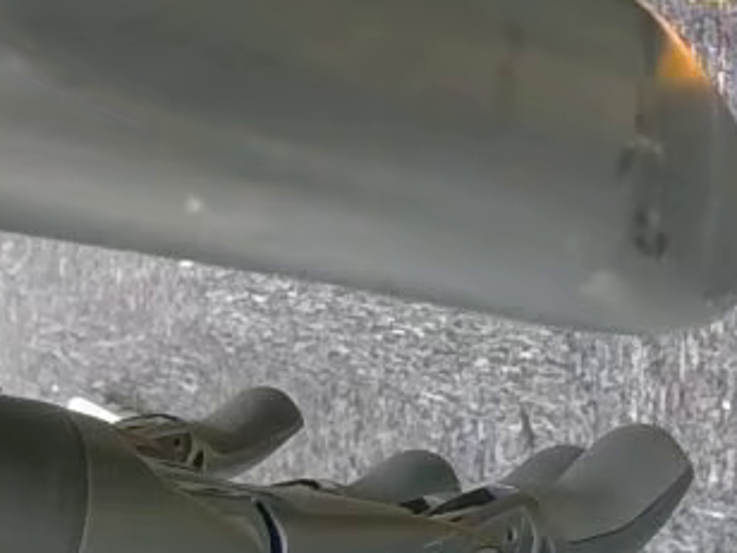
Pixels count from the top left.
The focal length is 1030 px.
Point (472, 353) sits 97.6 centimeters from the camera.
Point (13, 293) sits 186.8 centimeters from the camera.
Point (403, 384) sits 105.8 centimeters from the camera.
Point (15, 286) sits 185.2 centimeters from the camera.
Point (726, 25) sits 73.6 centimeters from the camera.
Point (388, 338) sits 106.9 centimeters from the camera.
